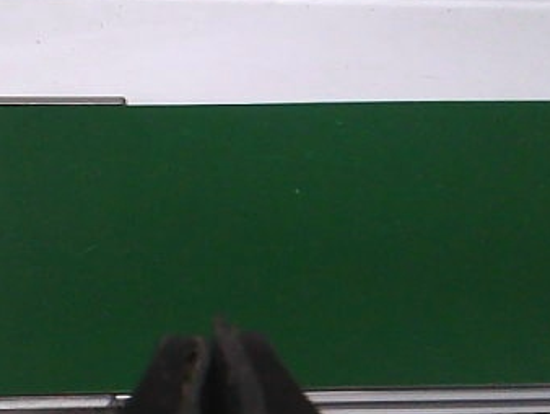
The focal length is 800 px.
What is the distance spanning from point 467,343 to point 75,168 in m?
0.18

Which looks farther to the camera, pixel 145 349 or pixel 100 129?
pixel 100 129

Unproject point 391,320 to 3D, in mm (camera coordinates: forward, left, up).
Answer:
(317, -45, -44)

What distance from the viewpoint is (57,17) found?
51.7cm

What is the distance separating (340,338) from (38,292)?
0.393 feet

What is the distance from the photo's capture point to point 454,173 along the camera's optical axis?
369 millimetres

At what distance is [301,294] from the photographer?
0.32 metres

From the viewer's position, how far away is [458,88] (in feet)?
1.66

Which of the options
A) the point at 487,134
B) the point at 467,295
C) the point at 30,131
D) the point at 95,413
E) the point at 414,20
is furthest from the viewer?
the point at 414,20

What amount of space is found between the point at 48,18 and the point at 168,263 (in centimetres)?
26.3

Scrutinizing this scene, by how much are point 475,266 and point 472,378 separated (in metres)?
0.05

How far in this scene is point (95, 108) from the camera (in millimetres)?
374

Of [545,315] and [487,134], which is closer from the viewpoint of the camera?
[545,315]

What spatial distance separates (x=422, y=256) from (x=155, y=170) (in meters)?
0.12

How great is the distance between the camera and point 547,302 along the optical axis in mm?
329

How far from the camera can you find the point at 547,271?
0.34 meters

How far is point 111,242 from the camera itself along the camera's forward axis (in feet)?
1.08

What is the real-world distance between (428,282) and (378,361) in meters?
0.04

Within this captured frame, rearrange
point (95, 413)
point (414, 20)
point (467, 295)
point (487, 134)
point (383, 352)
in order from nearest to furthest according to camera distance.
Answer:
point (95, 413)
point (383, 352)
point (467, 295)
point (487, 134)
point (414, 20)

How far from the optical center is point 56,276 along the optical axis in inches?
12.39

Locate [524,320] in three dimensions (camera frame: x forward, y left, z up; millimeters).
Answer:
(323, -97, -44)

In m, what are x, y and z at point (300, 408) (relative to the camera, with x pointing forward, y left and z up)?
(0.092, -0.003, -0.023)
